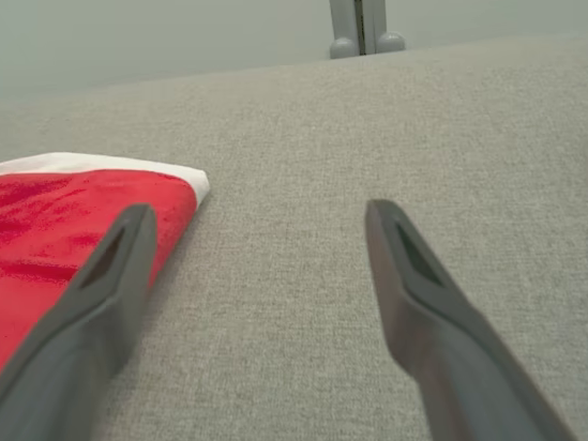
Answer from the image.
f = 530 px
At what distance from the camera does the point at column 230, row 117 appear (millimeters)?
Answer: Roughly 374 millimeters.
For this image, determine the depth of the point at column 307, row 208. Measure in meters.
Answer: Roughly 0.281 meters.
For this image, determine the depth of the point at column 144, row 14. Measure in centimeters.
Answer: Roughly 79.9 centimeters.
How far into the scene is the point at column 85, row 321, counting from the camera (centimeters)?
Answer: Roughly 7.8 centimeters.
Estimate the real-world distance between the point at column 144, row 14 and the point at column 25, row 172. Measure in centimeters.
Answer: Roughly 60.4 centimeters.
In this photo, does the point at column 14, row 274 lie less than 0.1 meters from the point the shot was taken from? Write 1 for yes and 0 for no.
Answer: 0
